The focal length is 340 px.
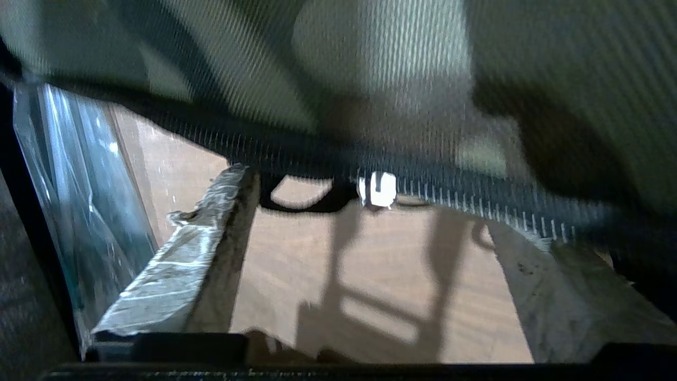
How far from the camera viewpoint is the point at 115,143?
0.43 m

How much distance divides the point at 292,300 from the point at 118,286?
0.28 m

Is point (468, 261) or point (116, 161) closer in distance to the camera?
point (468, 261)

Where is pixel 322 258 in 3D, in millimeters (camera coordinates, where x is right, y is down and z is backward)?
(-16, 62, -316)

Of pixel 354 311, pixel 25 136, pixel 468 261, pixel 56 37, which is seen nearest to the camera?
pixel 56 37

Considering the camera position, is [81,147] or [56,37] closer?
[56,37]

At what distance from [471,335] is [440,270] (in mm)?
57

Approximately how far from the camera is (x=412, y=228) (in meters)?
0.26

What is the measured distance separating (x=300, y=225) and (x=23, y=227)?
1.322ft

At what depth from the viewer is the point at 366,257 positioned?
11.36 inches

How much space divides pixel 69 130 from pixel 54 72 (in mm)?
380

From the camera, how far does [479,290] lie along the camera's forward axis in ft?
0.80

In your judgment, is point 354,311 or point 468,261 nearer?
point 468,261

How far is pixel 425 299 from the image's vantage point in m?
0.27

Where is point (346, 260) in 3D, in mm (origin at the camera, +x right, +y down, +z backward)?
(6, 61, -301)

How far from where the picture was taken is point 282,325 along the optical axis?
1.270 ft

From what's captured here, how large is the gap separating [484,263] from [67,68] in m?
0.24

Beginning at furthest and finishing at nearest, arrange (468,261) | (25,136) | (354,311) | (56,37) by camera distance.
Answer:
(25,136), (354,311), (468,261), (56,37)

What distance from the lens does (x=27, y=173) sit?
1.417 feet

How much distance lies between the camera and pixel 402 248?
26.6 cm

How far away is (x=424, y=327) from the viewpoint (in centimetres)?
28.1

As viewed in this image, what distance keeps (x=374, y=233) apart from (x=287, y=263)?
0.372 ft

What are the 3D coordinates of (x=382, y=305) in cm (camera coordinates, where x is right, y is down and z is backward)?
(3.7, 9.9, -29.7)
